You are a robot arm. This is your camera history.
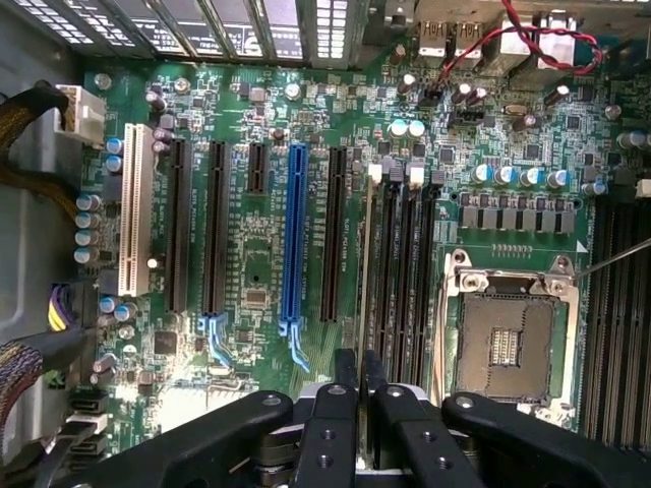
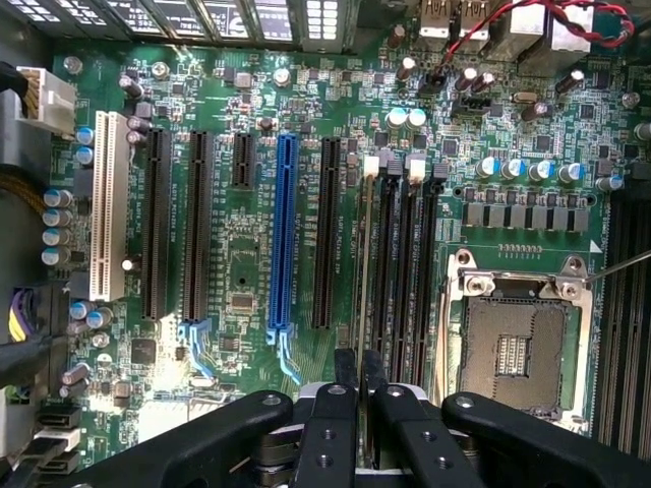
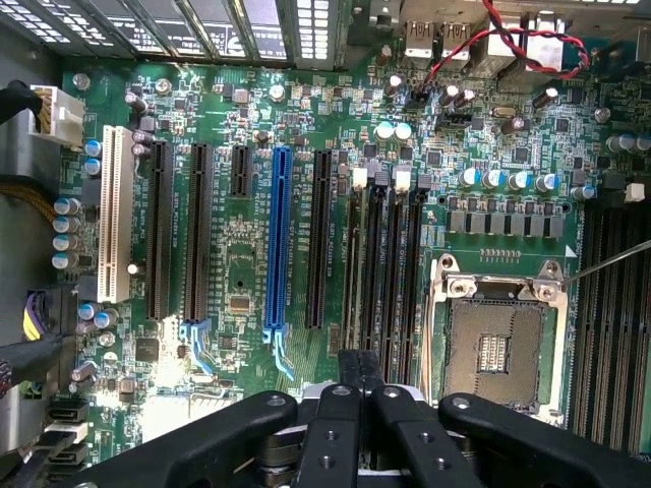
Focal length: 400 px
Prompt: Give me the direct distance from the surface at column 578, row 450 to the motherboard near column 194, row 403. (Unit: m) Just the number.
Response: 0.178

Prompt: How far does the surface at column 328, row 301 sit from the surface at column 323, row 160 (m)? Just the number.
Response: 0.072

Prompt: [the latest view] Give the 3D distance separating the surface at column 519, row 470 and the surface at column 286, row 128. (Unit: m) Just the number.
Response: 0.174

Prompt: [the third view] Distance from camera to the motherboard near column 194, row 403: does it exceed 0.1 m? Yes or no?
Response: Yes

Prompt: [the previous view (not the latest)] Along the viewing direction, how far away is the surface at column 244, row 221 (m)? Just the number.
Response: 0.194

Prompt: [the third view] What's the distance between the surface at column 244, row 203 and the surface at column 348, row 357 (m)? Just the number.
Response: 0.101

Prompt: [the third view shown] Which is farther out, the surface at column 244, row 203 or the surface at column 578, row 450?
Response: surface at column 244, row 203

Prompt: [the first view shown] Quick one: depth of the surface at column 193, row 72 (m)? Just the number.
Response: 0.208

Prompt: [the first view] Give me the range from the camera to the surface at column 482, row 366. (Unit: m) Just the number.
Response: 0.214

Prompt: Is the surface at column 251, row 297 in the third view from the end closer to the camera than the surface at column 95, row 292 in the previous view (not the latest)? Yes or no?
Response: No

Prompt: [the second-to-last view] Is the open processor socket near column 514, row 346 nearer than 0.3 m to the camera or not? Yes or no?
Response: Yes

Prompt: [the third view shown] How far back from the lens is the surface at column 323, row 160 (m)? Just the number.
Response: 0.201

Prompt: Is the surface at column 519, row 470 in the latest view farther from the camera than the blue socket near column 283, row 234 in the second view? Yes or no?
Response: No

